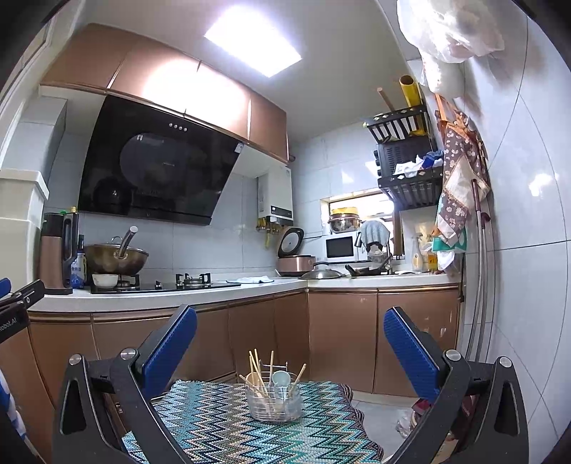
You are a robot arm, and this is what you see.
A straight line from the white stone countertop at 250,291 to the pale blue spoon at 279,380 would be 20.2 inches long.
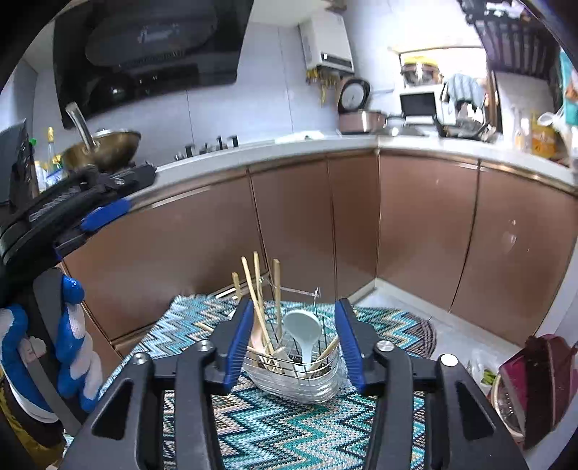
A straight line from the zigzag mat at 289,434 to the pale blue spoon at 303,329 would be 6.4 inches long.
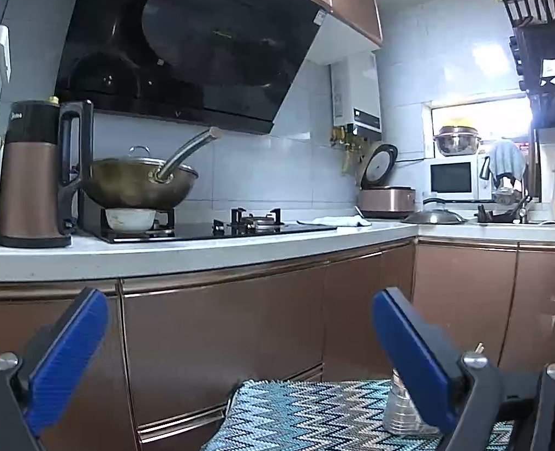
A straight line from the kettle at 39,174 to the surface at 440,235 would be 52.1 inches long.
